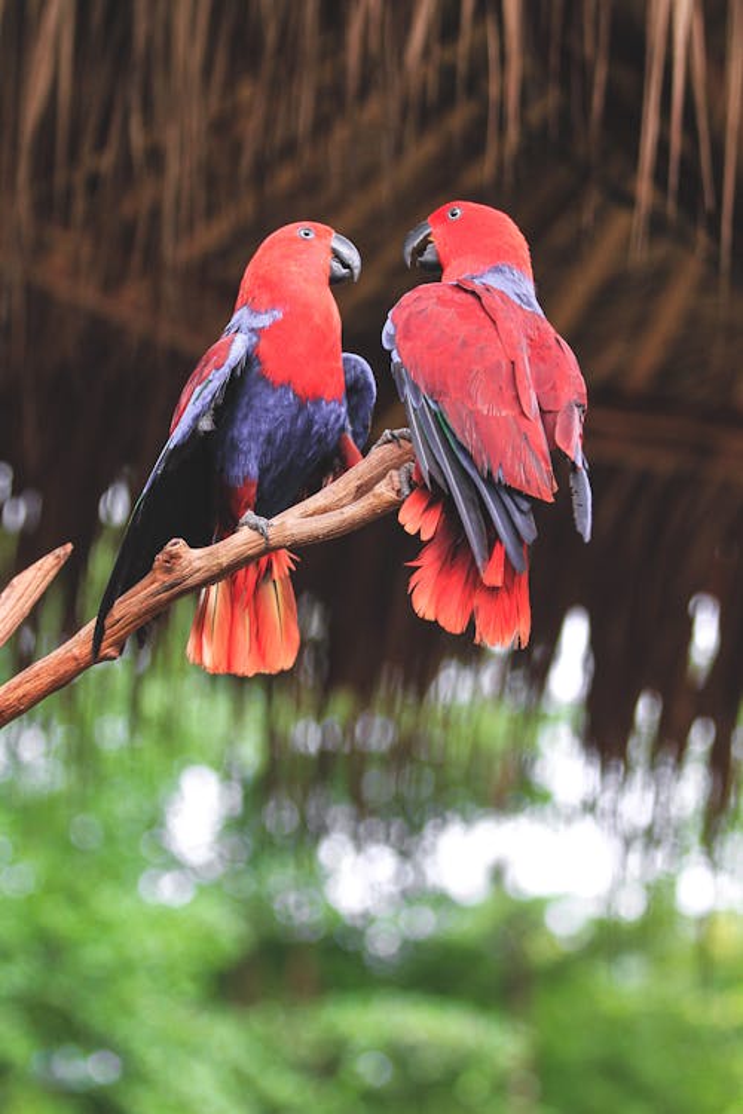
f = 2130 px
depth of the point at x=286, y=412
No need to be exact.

~5 ft.

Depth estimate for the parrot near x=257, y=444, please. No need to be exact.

~5 ft.

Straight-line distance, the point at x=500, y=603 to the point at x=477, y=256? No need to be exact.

~1 ft.

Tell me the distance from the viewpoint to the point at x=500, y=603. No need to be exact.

~4 ft.

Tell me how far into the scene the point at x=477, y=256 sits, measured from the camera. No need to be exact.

~5 ft.

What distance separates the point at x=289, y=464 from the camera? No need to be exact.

~5 ft.

